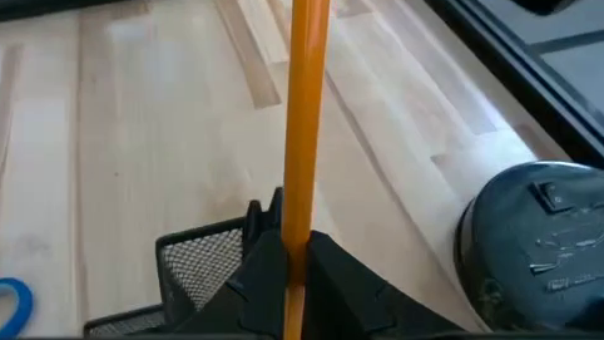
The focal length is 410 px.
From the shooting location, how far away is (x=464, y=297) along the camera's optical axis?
0.805 feet

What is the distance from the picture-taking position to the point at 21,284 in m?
0.23

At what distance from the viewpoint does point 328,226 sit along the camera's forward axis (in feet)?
0.89

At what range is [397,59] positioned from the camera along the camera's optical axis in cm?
38.1

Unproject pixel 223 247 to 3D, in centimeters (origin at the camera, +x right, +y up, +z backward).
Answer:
(-3.0, -3.0, -15.3)

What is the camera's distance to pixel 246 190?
0.28 metres

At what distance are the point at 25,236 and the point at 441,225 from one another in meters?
0.28

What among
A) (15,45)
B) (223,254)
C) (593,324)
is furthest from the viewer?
(15,45)

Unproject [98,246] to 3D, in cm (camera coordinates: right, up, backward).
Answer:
(-13.2, -5.0, -25.1)

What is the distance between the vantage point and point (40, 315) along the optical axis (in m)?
0.22

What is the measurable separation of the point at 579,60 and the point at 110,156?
2066 mm

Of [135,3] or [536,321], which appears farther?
[135,3]

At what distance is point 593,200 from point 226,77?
10.95 inches

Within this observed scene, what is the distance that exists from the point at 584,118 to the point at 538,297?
165 mm

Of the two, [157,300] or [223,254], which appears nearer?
[223,254]

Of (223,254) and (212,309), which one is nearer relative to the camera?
(212,309)

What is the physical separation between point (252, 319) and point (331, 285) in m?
0.02

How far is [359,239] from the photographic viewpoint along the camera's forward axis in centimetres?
26.6

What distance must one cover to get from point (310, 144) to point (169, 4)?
40.5 cm

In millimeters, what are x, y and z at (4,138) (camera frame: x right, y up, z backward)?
(-238, 25, -304)

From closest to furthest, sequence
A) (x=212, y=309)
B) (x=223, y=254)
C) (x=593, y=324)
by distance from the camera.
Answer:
(x=212, y=309) → (x=223, y=254) → (x=593, y=324)

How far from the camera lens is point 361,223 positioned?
0.896ft

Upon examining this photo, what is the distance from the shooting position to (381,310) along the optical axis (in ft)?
0.22
